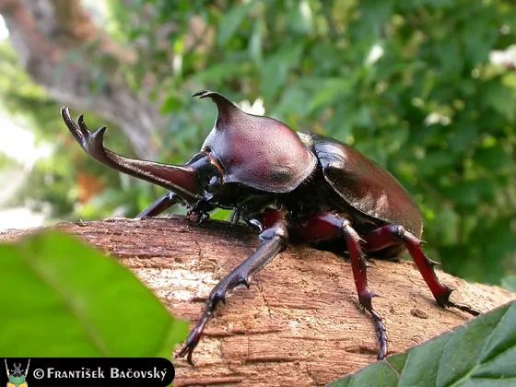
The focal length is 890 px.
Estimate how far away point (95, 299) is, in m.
0.070
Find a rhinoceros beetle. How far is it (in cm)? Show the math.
Location: (286, 201)
Endpoints: (61, 112), (477, 311)
Span in the image = sqrt((477 - 61)^2 + (311 - 112)^2) = 461 px
True span ≈ 7.0 cm
Depth = focal length * true span / span in the image = 890 * 7.0 / 461 = 13.5 cm
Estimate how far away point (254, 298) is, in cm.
11.5
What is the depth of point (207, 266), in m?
0.117
